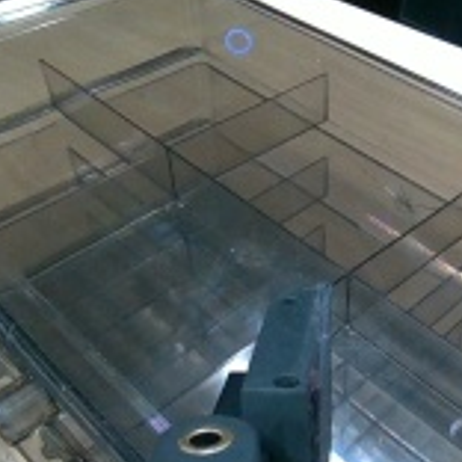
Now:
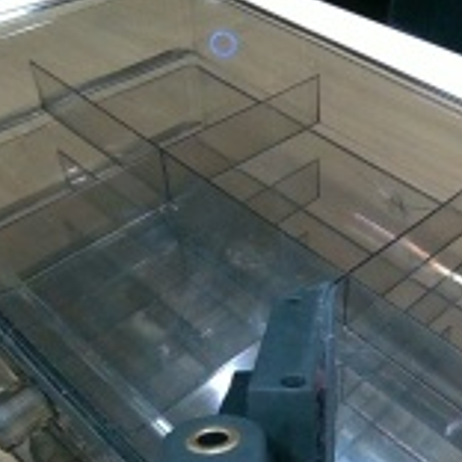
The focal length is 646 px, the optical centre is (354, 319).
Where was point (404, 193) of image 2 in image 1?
[410, 191]
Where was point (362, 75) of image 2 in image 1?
[371, 73]
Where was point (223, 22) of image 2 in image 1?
[232, 19]
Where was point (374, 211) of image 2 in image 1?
[380, 209]
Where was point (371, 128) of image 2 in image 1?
[379, 126]
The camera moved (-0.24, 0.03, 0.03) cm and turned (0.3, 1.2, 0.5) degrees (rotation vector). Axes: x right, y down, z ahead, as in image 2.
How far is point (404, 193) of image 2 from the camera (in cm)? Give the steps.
In image 1: (410, 191)
Lens distortion: small
With the camera's turn undone = (410, 191) rotated by (-0.3, -1.2, -0.5) degrees = (395, 194)
Shift in x = 395 - 404 = -9 px, too small to triangulate
Depth by eye ≈ 21.6 cm
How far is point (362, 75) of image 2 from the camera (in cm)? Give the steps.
In image 1: (371, 73)
Lens distortion: small
With the camera's turn undone = (371, 73) rotated by (-0.3, -1.2, -0.5) degrees = (355, 77)
Shift in x = 355 - 362 = -7 px, too small to triangulate
Depth by eye ≈ 20.4 cm
